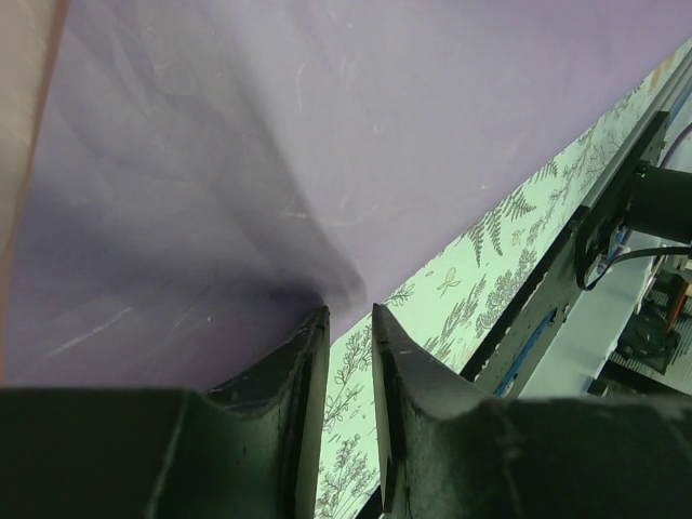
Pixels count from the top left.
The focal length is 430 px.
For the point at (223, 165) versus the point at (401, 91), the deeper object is the point at (401, 91).
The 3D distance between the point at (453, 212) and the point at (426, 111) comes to 5.5 centimeters.
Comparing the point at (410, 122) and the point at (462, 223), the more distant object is the point at (462, 223).
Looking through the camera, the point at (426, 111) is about 15.1 centimeters away.
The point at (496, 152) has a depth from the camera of 20.2 centimeters.
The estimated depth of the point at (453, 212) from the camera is 19.2 centimeters.
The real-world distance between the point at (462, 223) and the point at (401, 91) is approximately 8.3 centimeters.
